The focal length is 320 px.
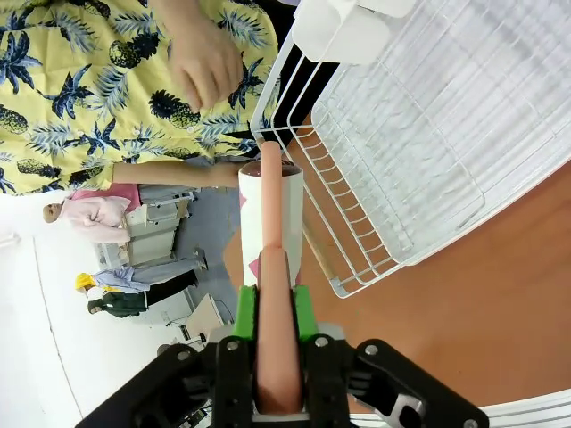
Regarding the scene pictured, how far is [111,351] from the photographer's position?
430.9 cm

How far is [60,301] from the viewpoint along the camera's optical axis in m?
4.138

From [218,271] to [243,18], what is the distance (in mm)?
3845

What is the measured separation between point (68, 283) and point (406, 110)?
18.106 feet

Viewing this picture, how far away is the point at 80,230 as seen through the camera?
7.756ft

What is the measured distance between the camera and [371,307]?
1.843ft

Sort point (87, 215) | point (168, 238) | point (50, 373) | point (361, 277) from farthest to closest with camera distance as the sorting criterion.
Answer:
point (168, 238) > point (50, 373) > point (87, 215) > point (361, 277)

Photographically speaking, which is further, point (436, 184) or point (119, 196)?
point (119, 196)

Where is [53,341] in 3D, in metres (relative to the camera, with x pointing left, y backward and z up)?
(3.604, -3.837, -1.865)

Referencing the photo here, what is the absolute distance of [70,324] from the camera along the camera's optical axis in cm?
409.7

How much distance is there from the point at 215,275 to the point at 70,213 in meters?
2.312

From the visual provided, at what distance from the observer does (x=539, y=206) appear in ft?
0.928

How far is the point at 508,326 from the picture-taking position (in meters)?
0.336

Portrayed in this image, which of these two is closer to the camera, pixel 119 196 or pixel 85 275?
pixel 119 196

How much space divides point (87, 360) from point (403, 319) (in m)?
5.227

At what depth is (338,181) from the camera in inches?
21.98

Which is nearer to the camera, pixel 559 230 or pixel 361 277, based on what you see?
pixel 559 230

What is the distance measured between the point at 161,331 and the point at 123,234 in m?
3.005

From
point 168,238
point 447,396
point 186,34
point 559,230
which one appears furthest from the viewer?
point 168,238

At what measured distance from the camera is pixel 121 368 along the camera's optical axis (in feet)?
14.028

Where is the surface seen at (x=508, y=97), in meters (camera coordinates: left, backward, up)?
(-0.252, -0.285, 0.139)

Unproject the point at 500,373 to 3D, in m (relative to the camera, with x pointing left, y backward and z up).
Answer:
(-0.300, -0.346, -0.214)

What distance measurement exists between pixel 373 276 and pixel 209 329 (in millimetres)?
1809
